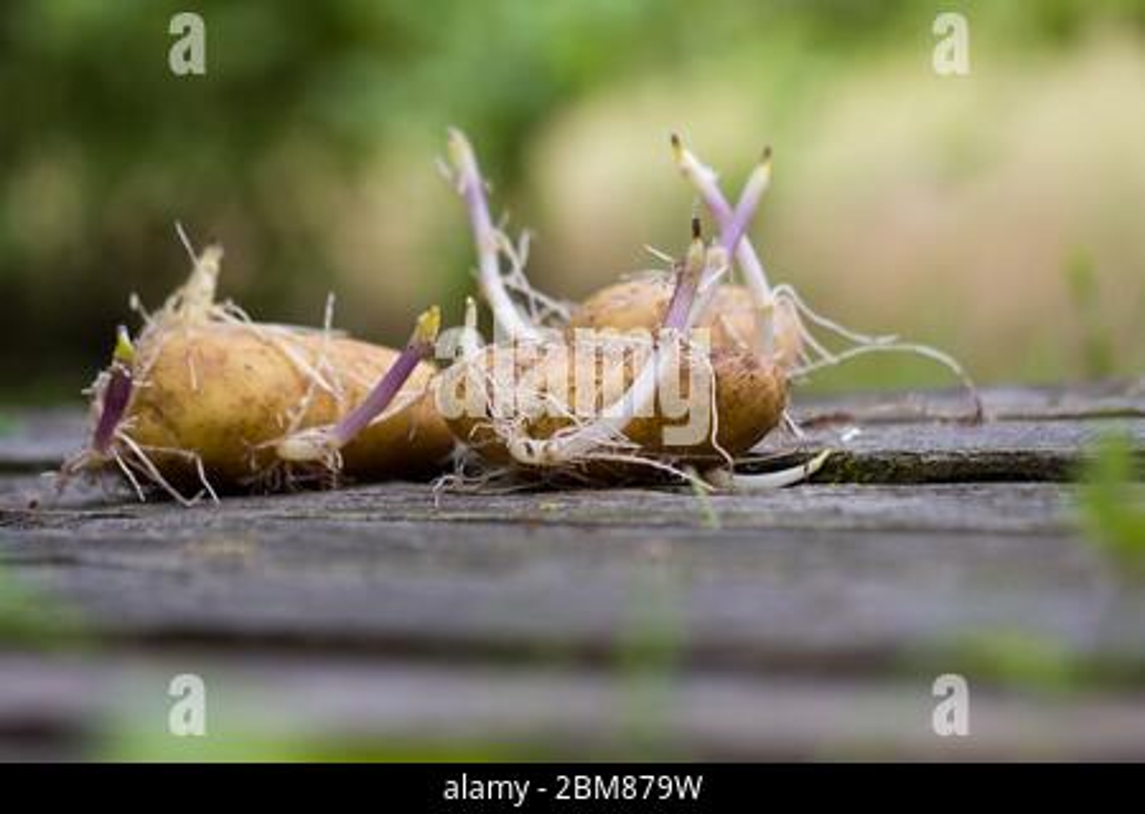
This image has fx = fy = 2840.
Estimate the actual length of the potato at (606, 385). Answer in cm. Tell me briefly.
End to end, the potato at (606, 385) spans about 7 cm.
Estimate the actual length of the sprouting potato at (248, 400). Answer in cm. Answer in a sentence.
End to end, the sprouting potato at (248, 400) spans about 7 cm.
Tell me how wide the sprouting potato at (248, 400) is. Answer in cm. Tell me briefly.
The sprouting potato at (248, 400) is roughly 5 cm across.
Camera-to-potato at (606, 385) range? Answer in cm. Answer in a sentence.
In this image, the depth of the potato at (606, 385) is roughly 56 cm.
